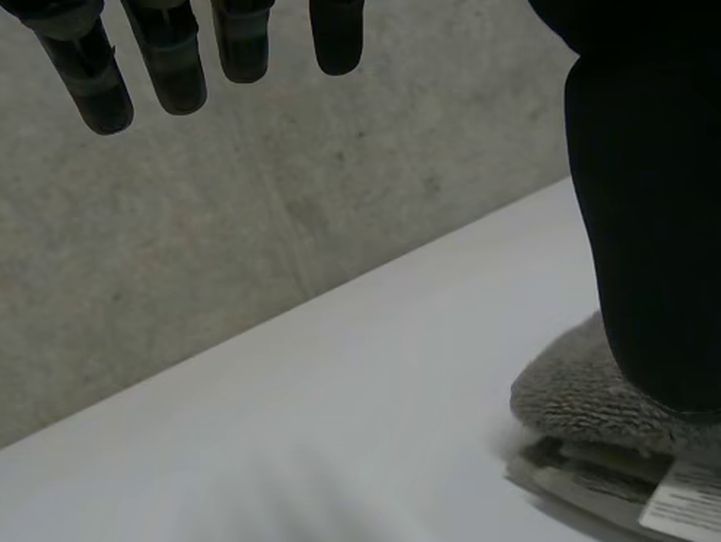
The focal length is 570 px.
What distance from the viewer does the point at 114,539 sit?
1.248 ft

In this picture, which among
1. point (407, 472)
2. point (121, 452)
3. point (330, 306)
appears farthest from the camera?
point (330, 306)

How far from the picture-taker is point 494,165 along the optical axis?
32.40 inches

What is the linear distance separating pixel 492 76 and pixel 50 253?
0.60 meters

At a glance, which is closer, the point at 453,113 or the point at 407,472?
the point at 407,472

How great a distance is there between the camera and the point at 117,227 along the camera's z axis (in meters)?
0.63

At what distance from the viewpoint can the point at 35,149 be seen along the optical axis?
58.8 centimetres

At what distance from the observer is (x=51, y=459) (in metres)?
0.54

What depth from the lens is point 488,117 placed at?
809 millimetres

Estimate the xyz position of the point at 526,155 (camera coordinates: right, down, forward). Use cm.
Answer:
(24.3, -16.8, 84.4)

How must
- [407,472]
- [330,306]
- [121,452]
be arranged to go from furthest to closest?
[330,306], [121,452], [407,472]

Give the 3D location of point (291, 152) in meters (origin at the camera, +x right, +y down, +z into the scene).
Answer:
(-0.084, -0.143, 0.699)

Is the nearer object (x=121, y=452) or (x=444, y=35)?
(x=121, y=452)

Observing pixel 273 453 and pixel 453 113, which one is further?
pixel 453 113

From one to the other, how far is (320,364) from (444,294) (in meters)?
0.16

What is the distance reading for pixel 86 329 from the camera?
626 mm

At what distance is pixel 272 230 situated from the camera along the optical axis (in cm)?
70.0

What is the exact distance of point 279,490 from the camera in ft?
1.24

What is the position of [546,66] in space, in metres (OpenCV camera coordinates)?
(0.271, -0.297, 0.841)

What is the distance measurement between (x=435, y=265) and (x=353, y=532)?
421mm

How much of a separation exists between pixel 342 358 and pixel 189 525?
0.694ft

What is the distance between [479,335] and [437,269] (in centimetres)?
18.7

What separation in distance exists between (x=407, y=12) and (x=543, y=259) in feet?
1.20
